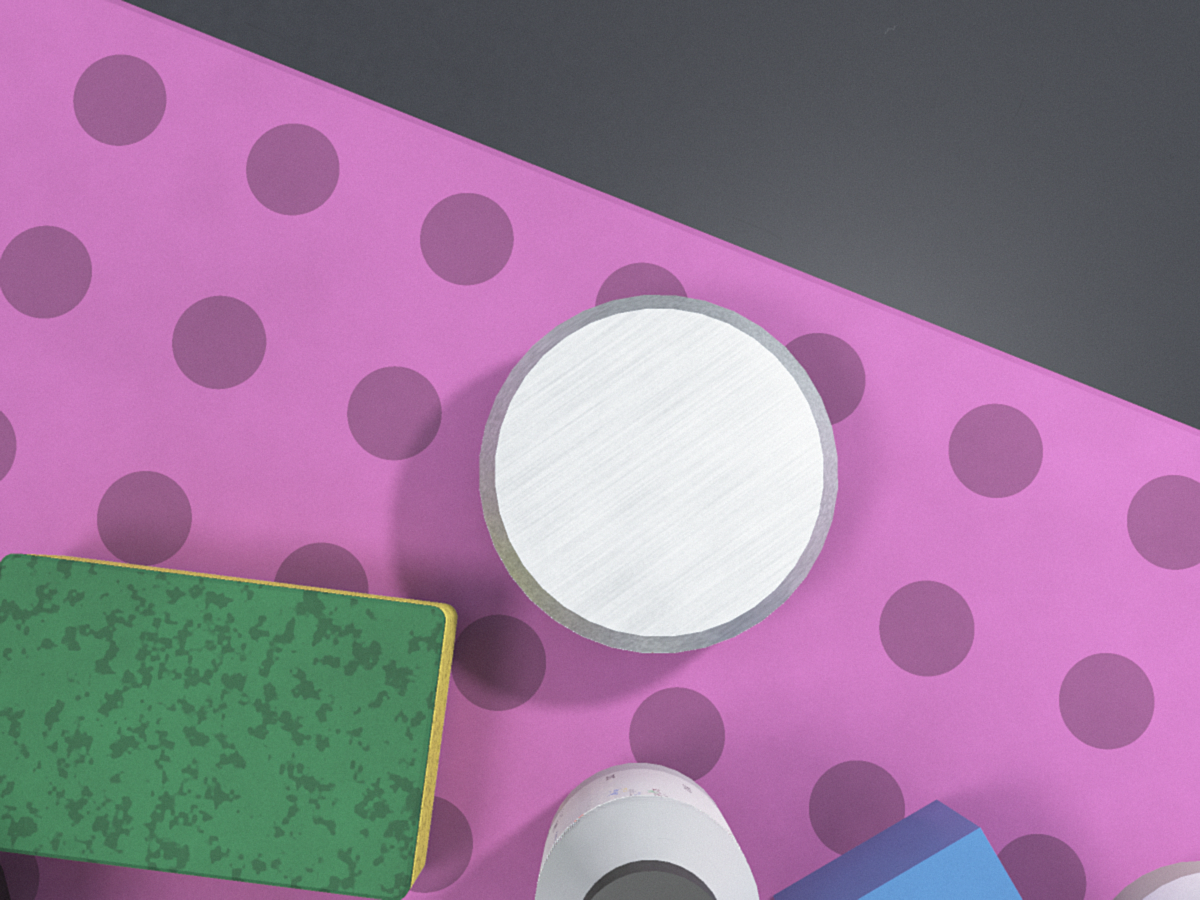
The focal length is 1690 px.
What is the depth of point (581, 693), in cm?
42.7
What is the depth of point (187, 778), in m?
0.39
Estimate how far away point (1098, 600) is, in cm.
42.9
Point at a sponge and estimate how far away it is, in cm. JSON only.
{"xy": [219, 724], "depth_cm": 38.8}
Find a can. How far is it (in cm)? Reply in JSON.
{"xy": [658, 474], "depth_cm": 39.7}
